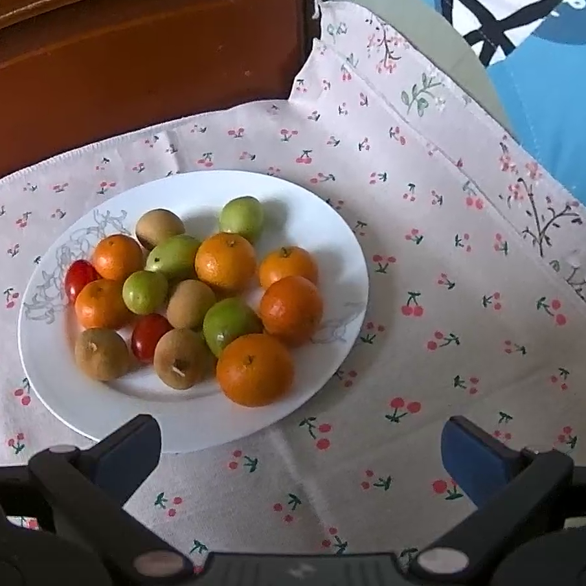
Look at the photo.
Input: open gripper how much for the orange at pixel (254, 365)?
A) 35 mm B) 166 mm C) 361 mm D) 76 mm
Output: A)
